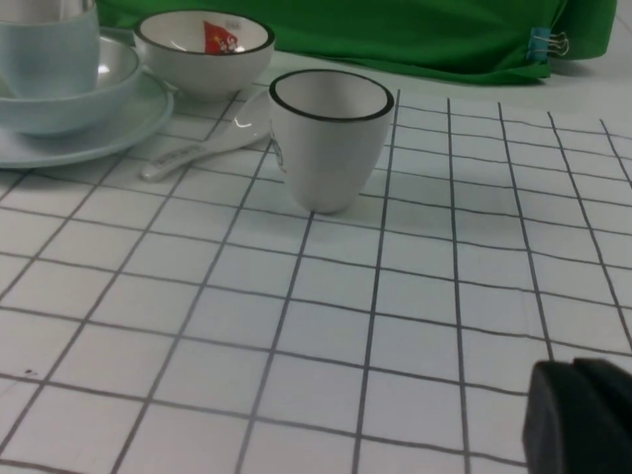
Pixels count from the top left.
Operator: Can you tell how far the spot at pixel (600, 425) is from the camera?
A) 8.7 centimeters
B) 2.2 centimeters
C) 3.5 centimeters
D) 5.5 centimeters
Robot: A
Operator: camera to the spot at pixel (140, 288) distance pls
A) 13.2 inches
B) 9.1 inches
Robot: A
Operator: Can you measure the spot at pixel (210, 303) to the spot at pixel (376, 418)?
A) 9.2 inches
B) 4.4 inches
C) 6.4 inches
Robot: B
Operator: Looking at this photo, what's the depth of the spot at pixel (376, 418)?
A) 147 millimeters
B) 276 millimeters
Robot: B
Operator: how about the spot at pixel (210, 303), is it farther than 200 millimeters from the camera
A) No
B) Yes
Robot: B
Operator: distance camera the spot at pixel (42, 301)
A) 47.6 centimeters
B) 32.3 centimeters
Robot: B
